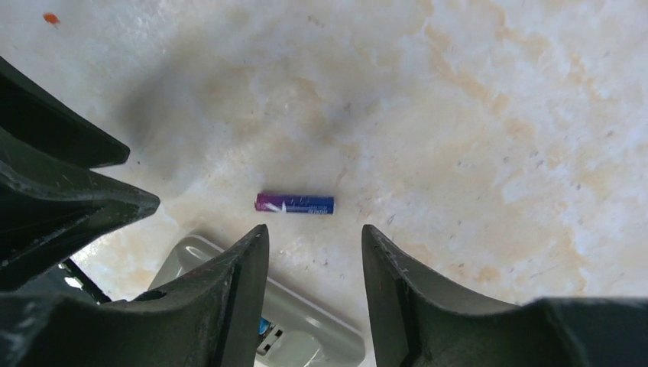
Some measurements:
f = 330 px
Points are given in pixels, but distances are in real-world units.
Measured point to point, the spot at (445, 27) and the spot at (158, 25) are 143 mm apart.
The direct distance between the spot at (219, 89) and the spot at (179, 76) works out to 22 mm.
The spot at (179, 76) lies at roughly 170 mm from the camera.
The camera sees the spot at (208, 185) at a depth of 187 mm.
Measured in 3D, the distance from the spot at (208, 185) to the spot at (250, 114) is 47 mm.
Judging by eye, the spot at (158, 25) is 163 mm from the camera.
